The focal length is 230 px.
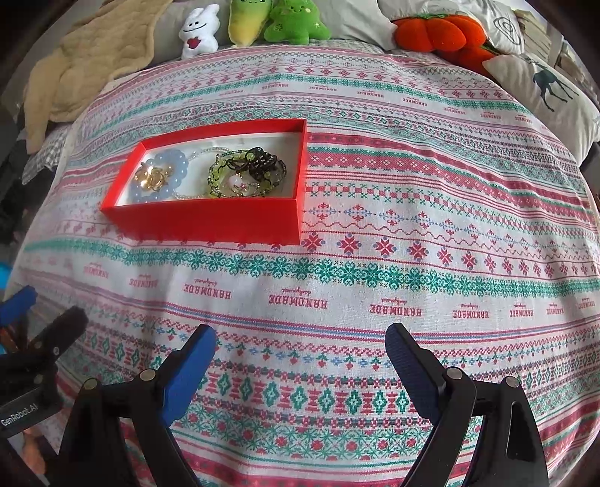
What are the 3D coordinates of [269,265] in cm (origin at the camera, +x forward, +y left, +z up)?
(17.4, 2.4, -0.2)

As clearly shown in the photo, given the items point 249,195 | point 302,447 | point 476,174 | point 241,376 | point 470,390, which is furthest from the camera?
point 476,174

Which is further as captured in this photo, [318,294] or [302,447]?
[318,294]

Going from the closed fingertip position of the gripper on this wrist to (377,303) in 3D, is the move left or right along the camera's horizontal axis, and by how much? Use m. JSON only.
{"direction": "right", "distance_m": 0.054}

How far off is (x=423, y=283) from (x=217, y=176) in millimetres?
181

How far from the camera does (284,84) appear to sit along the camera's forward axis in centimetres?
26.7

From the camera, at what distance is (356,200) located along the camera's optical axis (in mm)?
194

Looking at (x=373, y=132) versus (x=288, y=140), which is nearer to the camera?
(x=288, y=140)

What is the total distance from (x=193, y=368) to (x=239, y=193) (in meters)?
0.126

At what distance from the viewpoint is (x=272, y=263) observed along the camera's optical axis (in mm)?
175

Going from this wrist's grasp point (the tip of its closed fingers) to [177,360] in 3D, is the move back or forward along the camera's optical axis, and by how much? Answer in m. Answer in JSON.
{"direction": "back", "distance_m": 0.054}

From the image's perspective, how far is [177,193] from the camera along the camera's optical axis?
0.545 feet

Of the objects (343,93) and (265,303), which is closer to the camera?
(265,303)

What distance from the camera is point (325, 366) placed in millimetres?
143

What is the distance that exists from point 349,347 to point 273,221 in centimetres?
10.0

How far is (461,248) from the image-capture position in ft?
0.564

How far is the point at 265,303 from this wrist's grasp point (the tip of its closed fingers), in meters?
0.043

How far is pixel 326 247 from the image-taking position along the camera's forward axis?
17.7 cm

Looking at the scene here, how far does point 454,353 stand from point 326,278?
11.9cm

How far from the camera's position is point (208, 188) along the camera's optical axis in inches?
6.55

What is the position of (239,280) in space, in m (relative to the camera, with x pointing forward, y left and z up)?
(0.170, 0.047, -0.013)

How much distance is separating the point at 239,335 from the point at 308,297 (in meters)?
0.057

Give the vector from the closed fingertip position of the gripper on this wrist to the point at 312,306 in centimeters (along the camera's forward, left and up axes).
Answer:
(2.9, -0.7, 0.6)

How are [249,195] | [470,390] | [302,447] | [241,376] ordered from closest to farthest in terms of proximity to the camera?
[470,390] < [302,447] < [241,376] < [249,195]

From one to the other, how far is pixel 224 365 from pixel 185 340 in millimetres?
36

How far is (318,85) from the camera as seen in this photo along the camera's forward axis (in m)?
0.271

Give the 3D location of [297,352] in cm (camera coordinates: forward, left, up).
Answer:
(14.8, 0.3, -6.0)
